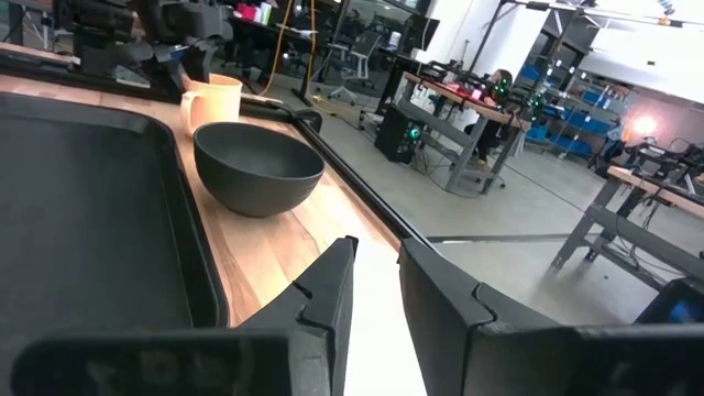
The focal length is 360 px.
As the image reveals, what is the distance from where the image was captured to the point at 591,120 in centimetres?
472.9

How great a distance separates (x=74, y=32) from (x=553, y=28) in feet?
14.683

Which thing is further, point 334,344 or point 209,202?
point 209,202

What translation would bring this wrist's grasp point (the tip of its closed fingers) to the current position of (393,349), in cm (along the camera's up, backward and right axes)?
(-10.7, -18.8, 2.6)

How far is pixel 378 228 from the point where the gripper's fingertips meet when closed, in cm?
36.6

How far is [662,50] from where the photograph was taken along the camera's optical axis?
13.479 feet

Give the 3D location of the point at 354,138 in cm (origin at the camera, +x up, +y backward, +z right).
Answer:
(62.8, -368.1, 5.3)

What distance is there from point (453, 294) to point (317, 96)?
15.738 ft

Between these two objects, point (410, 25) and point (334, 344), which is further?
point (410, 25)

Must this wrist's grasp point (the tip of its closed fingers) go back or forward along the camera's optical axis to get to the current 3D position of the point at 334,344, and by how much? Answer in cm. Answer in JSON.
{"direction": "back", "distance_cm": 4.9}

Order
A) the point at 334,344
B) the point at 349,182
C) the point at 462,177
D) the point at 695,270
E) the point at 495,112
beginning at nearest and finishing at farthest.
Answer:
the point at 334,344, the point at 349,182, the point at 695,270, the point at 495,112, the point at 462,177

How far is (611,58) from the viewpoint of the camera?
439.9cm

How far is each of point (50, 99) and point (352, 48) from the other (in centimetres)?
402.2

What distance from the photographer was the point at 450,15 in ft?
13.015

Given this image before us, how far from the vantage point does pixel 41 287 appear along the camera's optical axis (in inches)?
9.47

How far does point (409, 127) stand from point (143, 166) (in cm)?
311.8

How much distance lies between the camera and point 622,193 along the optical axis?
94.84 inches

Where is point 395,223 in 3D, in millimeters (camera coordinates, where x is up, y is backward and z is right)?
(-33, -480, 61)

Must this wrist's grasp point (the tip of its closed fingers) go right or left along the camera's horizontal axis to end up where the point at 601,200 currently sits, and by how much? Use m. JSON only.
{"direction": "right", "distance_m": 1.645}

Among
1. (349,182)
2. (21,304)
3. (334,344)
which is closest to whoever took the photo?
(334,344)

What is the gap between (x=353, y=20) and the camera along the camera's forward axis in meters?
4.044

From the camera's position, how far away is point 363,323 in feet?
1.026

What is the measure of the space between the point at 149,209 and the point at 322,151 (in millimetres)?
346

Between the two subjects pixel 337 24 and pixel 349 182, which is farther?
pixel 337 24

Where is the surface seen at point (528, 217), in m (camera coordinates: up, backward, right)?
(-0.164, -3.247, 1.631)

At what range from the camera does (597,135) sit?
15.497ft

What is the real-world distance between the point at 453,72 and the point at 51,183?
10.978 ft
